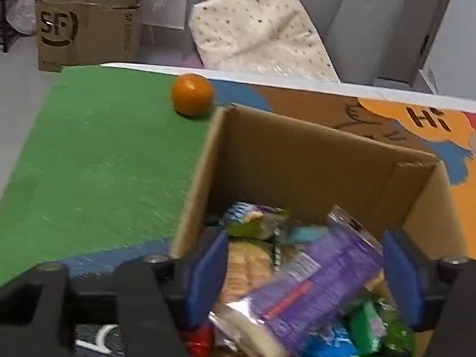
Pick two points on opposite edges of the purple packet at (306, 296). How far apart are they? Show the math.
Actual size: about 4.0 cm
Edges: (282, 267), (328, 322)
Apparent size = sqrt((328 - 282)^2 + (322 - 267)^2) = 72 px
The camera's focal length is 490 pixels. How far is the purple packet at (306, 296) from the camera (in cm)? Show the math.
Depth = focal length * actual size / apparent size = 490 * 4.0 / 72 = 27.2 cm
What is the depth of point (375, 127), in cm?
54.3
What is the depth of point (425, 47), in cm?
227.1
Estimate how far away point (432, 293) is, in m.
0.095
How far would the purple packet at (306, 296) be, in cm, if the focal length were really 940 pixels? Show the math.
Depth = focal length * actual size / apparent size = 940 * 4.0 / 72 = 52.2 cm
